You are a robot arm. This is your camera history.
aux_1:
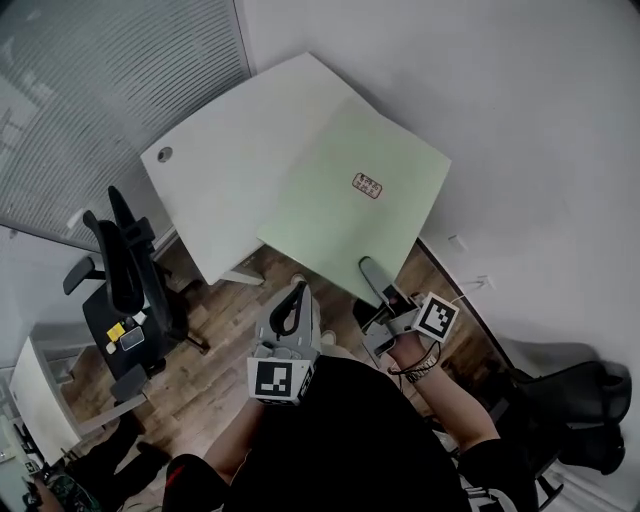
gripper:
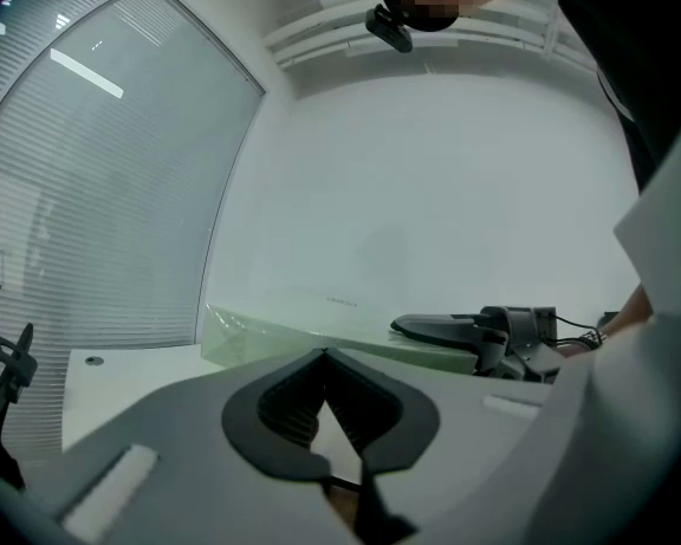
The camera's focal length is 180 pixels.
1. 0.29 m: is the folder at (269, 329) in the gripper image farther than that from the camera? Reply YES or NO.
NO
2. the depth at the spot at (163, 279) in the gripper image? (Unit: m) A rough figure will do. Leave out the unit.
0.56
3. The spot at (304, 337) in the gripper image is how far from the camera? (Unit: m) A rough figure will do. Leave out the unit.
0.13
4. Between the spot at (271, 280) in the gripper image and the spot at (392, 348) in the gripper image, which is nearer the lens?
spot at (392, 348) in the gripper image
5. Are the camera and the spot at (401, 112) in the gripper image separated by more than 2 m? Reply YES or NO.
NO
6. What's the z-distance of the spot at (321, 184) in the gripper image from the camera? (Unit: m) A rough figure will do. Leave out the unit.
0.93
